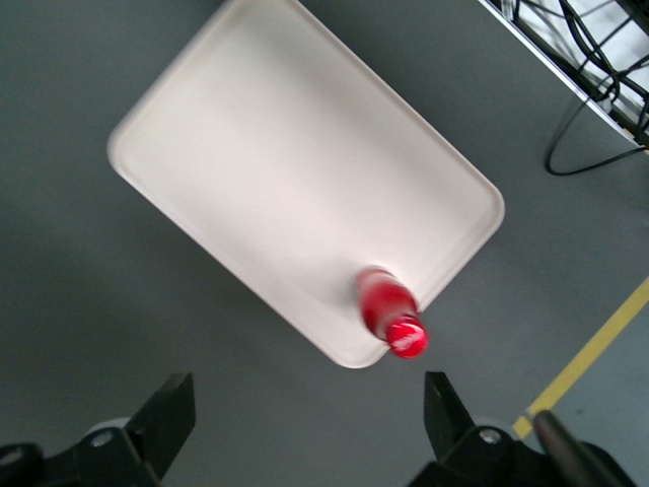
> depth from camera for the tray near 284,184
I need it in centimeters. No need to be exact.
43 centimeters from the camera.
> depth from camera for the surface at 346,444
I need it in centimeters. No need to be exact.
46 centimeters from the camera.
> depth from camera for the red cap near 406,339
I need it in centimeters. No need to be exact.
30 centimeters from the camera.
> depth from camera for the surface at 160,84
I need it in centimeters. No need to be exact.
41 centimeters from the camera.
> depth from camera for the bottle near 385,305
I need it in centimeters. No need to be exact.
33 centimeters from the camera.
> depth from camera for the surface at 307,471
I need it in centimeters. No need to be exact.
46 centimeters from the camera.
